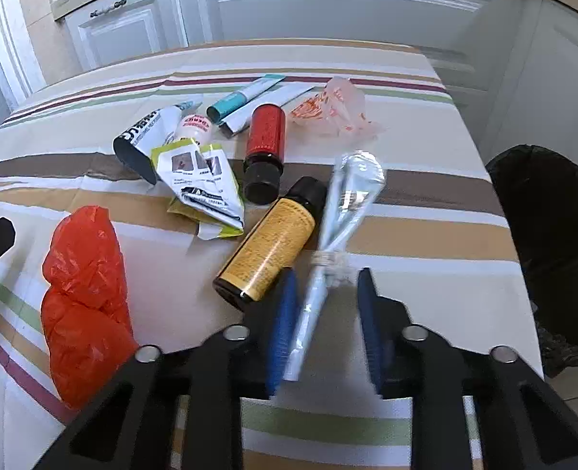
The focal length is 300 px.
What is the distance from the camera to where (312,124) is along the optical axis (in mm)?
201

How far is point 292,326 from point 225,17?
0.69 m

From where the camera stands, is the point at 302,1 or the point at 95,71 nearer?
the point at 95,71

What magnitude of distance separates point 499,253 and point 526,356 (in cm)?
5.8

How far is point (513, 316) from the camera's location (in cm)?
10.8

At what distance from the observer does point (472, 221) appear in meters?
0.14

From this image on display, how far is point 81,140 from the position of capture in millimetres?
234

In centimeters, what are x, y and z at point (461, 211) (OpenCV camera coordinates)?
(9.6, -1.2, 14.6)

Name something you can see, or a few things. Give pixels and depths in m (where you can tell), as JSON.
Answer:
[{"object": "red bottle", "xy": [266, 139], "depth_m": 0.165}, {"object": "yellow-labelled bottle", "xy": [274, 244], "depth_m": 0.123}, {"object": "black bag", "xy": [576, 240], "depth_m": 0.270}, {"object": "striped tablecloth", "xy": [422, 240], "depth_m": 0.139}, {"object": "red plastic bag", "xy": [84, 303], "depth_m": 0.098}, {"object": "clear plastic wrapper", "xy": [340, 221]}]

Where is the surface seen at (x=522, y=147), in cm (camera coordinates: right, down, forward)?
(27.6, -9.9, 26.1)

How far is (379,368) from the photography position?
71 mm

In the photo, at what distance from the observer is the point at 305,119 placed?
0.20 meters

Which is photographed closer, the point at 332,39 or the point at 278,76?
the point at 278,76

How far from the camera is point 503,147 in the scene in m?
0.59

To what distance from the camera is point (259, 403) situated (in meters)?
0.11

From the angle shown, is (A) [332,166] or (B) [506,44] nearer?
(A) [332,166]

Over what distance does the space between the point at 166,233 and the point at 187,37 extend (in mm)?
655

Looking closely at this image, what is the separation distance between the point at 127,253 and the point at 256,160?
0.302ft
